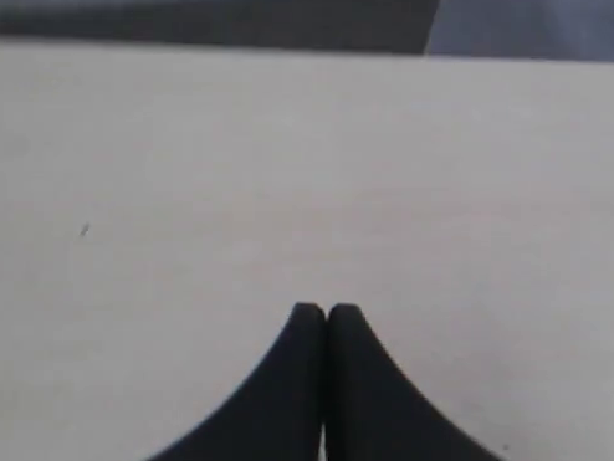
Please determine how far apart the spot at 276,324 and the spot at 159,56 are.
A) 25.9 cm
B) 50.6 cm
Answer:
A
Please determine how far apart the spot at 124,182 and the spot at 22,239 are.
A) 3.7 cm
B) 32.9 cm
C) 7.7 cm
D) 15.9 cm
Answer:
C
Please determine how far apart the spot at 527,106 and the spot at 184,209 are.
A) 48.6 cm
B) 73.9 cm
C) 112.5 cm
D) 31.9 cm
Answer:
D
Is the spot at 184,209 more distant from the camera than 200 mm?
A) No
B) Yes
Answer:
B
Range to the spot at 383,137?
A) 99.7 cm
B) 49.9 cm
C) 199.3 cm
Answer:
B
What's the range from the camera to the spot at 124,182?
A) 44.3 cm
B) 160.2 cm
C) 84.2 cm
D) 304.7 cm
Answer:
A
